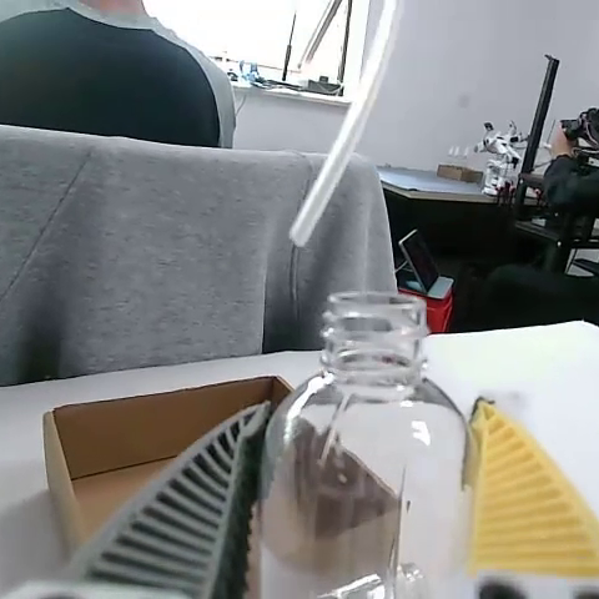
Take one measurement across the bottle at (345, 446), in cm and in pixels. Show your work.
Actual size ~ 4.0 cm
Endpoints: (265, 446), (468, 446)
Size in pixels = 468 - 265 = 203 px
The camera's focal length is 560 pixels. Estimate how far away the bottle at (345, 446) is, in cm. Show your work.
Depth = focal length * actual size / size in pixels = 560 * 4.0 / 203 = 11.0 cm
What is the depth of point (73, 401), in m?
0.48
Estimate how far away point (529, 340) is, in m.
0.73
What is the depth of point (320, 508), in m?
0.10
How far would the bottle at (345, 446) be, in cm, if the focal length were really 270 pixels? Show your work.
Depth = focal length * actual size / size in pixels = 270 * 4.0 / 203 = 5.3 cm
